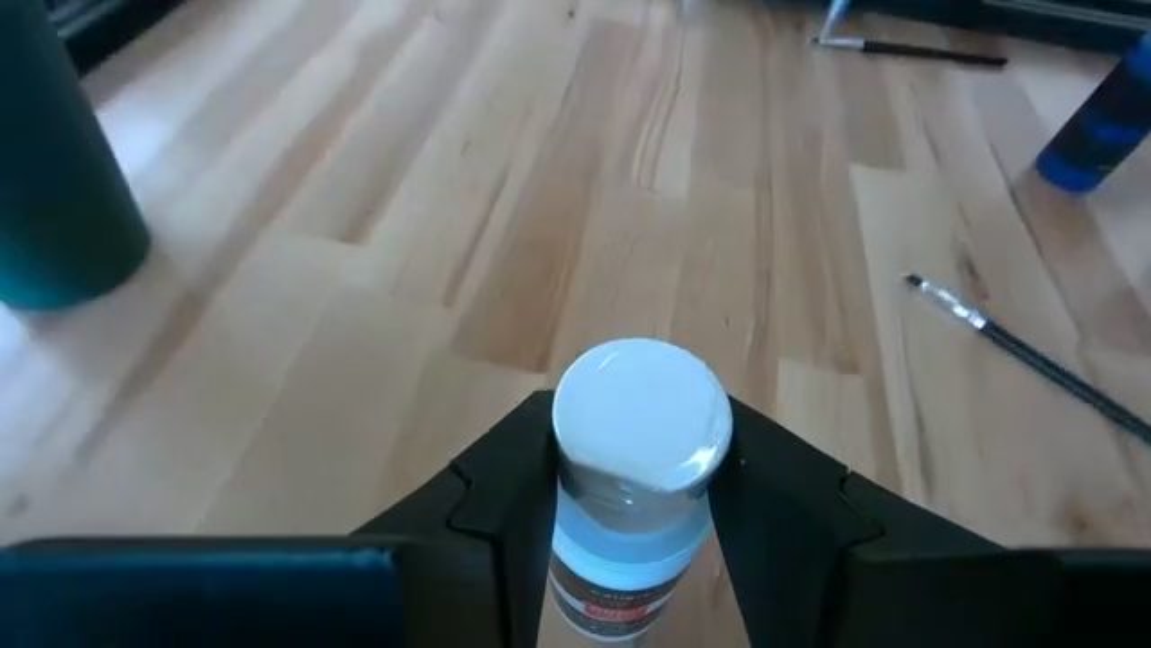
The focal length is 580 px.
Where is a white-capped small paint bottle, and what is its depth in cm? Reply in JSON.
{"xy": [641, 407], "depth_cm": 8.6}
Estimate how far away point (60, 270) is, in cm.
20.5
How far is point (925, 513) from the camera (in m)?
0.06
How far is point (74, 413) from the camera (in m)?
0.19
